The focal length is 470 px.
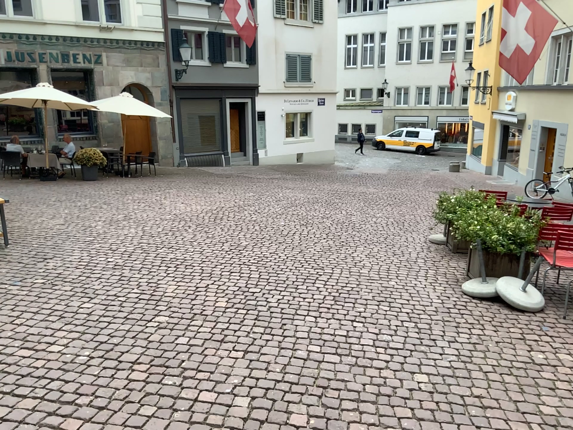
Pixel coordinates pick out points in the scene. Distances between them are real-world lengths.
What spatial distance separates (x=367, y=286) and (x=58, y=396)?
10.2ft

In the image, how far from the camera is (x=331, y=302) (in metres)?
4.38

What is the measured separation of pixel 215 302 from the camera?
4.21 m

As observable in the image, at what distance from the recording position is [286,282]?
192 inches

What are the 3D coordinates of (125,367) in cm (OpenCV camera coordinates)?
(-99, 96, 299)

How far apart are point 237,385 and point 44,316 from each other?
6.06 ft

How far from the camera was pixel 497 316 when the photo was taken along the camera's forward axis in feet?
13.9

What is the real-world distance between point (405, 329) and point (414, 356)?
481 mm

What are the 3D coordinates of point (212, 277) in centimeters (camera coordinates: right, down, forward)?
(-71, 65, 490)

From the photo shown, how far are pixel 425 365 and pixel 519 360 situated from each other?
28.9 inches

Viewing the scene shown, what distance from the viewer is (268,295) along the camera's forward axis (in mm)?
4457

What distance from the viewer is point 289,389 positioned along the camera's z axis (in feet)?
9.28

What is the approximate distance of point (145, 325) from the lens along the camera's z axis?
365 cm

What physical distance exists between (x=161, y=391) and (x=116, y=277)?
7.48 ft

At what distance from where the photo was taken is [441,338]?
12.2 feet

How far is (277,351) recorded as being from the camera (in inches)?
130

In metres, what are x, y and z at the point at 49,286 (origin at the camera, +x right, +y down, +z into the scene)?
(-2.16, 0.66, 4.41)
